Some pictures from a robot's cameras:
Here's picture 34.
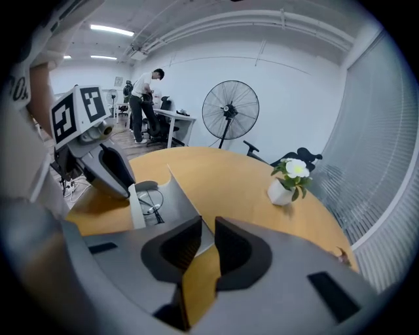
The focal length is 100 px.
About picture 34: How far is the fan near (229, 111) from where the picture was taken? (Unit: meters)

It's roughly 1.19 m from the lens.

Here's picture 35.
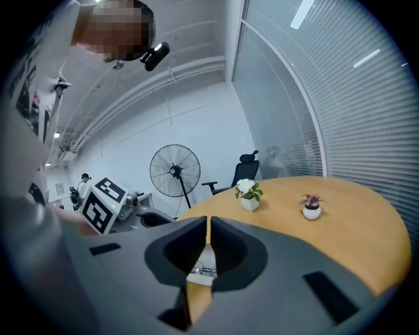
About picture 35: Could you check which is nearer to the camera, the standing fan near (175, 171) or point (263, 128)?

Point (263, 128) is closest.

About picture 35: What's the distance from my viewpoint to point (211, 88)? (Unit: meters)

1.78 m, roughly.

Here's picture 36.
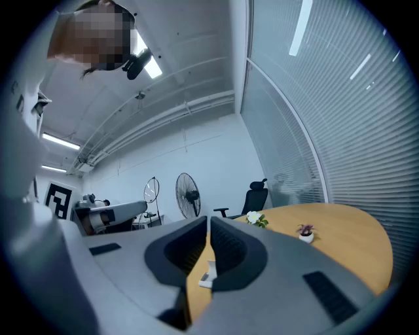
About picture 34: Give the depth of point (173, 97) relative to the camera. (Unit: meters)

Maybe 2.19 m.

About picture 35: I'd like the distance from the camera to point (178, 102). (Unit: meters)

I'd estimate 1.84 m.

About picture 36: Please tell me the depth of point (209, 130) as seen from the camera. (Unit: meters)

The camera is 2.22 m from point (209, 130).

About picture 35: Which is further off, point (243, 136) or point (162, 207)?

Point (162, 207), by depth.

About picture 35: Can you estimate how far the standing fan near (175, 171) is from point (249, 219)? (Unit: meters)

It's about 1.26 m.

